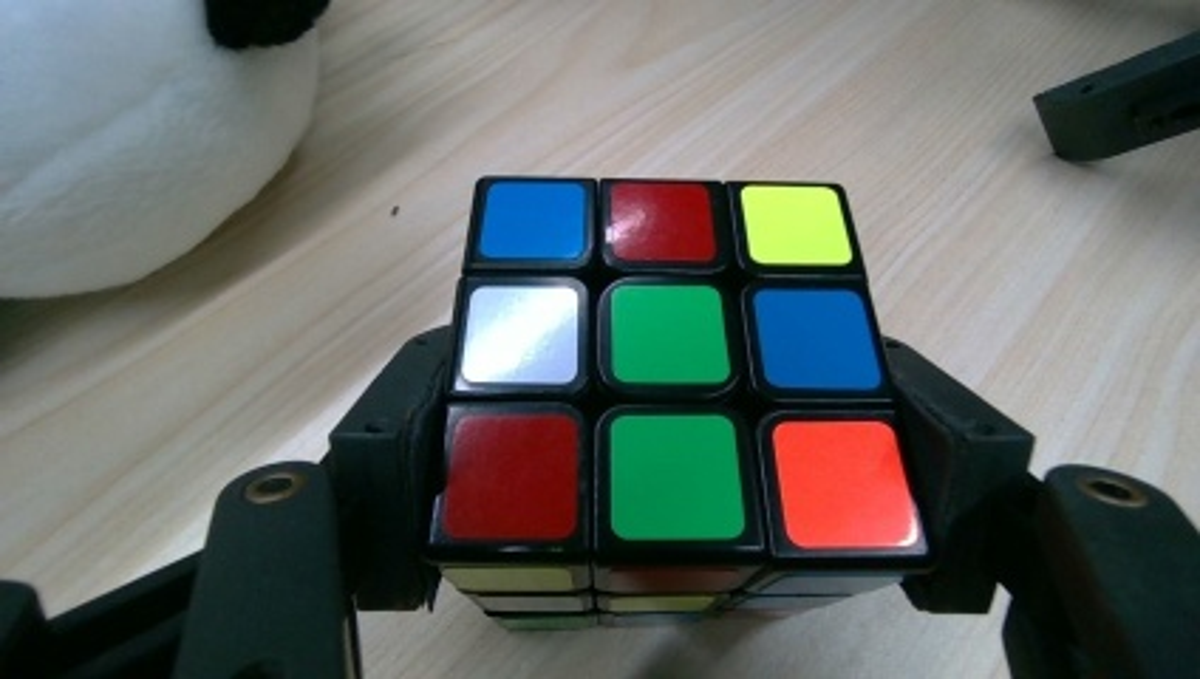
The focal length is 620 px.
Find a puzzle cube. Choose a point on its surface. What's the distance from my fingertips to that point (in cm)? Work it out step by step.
Where the fingertips would meet: at (652, 380), depth ≈ 11.4 cm
Puzzle cube: at (672, 372), depth ≈ 6.9 cm
Ahead = object depth - fingertip depth = 6.9 - 11.4 = -4.5 cm
Right of the fingertips ≈ -0.2 cm
Down from the fingertips ≈ -0.4 cm
Straight-line distance = sqrt(ahead^2 + right^2 + down^2) = sqrt((-4.5)^2 + (-0.2)^2 + (-0.4)^2) = 4.5 cm
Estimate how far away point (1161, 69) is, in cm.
14.5
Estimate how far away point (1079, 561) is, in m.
0.052
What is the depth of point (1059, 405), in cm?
13.6
